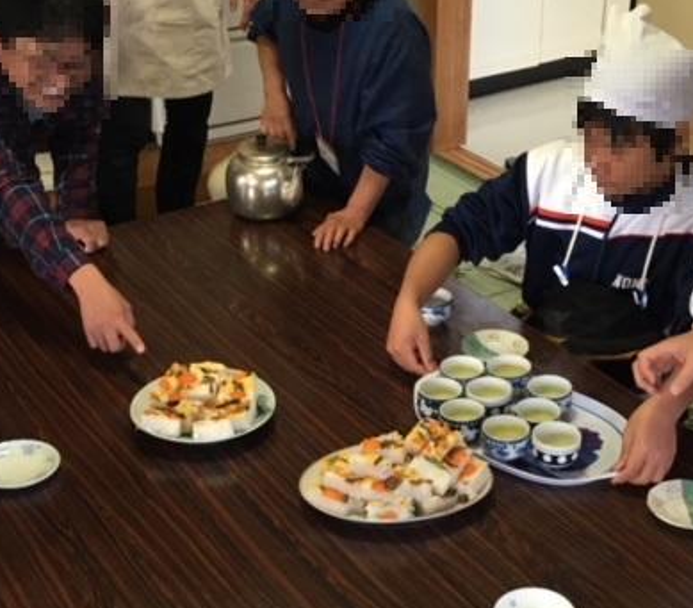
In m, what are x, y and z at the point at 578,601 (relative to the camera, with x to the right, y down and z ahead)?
(0.28, 0.35, 1.37)

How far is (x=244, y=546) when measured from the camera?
1.47 m

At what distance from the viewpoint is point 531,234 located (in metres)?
2.19

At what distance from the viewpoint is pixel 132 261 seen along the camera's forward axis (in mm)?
2244

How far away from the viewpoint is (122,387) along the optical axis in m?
1.83

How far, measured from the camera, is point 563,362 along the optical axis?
6.07 ft

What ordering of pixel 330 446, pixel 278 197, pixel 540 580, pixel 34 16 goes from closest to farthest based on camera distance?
pixel 540 580
pixel 330 446
pixel 34 16
pixel 278 197

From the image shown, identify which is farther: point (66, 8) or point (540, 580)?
point (66, 8)

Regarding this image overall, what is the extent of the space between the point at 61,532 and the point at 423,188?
1.47 m

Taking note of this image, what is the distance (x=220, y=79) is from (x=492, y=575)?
7.31ft

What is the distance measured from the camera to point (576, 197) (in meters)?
2.11

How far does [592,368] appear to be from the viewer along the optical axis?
183 centimetres

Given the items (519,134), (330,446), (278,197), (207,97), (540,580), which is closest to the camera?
(540,580)

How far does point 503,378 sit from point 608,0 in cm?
364

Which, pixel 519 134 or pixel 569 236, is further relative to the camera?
pixel 519 134

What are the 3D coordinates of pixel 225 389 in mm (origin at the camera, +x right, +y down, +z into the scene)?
(-177, 125, 1711)

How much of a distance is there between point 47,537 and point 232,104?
9.97 ft

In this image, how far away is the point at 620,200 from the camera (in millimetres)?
2029

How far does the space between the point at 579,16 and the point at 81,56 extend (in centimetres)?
341

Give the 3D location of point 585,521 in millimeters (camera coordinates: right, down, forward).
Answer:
(312, 284, 1507)

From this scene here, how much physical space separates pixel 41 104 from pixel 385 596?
45.5 inches

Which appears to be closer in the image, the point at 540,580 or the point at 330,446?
the point at 540,580

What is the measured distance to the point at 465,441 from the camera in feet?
5.36
